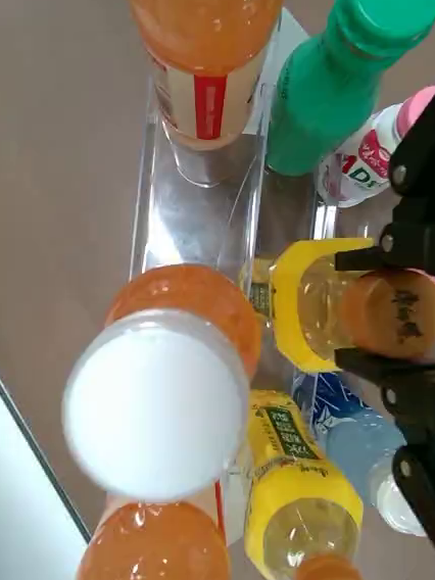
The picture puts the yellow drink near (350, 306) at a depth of 13.1 cm.
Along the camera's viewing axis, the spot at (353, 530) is 19.8 cm out.
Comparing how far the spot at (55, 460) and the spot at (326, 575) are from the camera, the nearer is the spot at (326, 575).
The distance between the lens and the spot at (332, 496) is 20.6 cm.
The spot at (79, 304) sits 45.7 cm from the camera.
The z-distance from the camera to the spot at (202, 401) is 7.9 cm.
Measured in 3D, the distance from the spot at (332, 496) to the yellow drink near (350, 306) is 12.7 cm.
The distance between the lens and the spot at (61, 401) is 46.2 cm.
